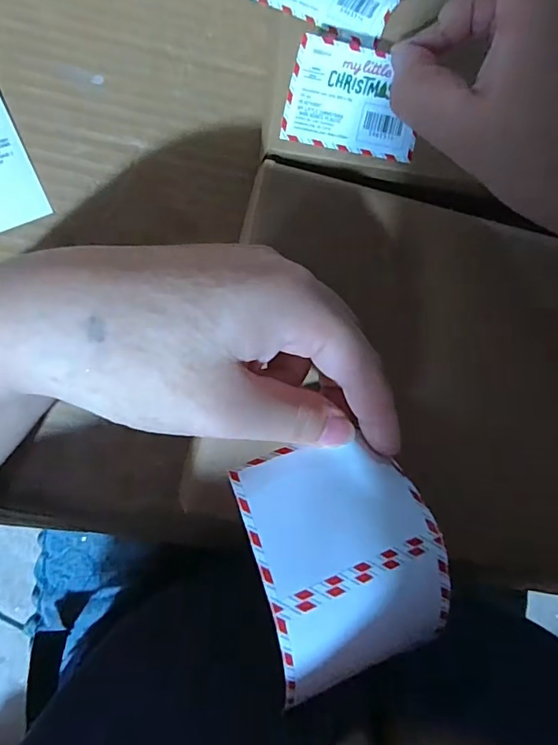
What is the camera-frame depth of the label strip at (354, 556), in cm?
17.7
